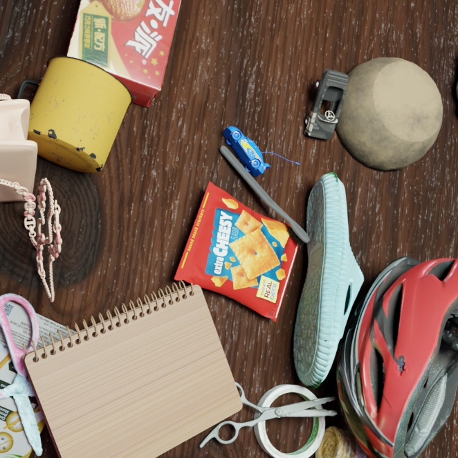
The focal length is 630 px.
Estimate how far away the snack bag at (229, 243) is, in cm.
79.2
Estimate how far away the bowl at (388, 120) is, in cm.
89.6
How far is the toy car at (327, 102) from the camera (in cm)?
85.9
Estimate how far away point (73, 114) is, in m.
0.660
